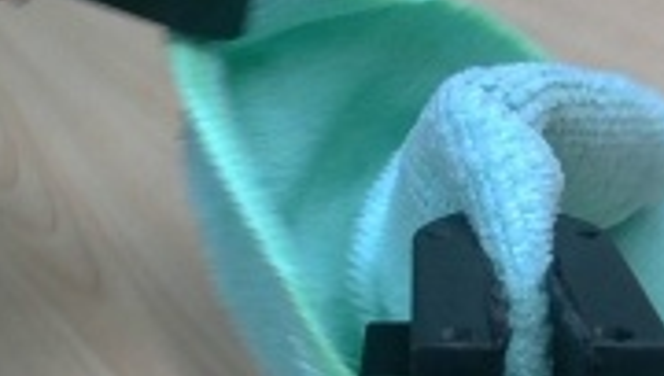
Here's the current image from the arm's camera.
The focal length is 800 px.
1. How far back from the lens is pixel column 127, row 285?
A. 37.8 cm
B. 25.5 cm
B. 25.5 cm
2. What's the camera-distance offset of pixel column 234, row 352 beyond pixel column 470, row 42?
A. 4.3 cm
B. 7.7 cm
A. 4.3 cm
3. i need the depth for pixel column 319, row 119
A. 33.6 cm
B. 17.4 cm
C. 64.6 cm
B. 17.4 cm
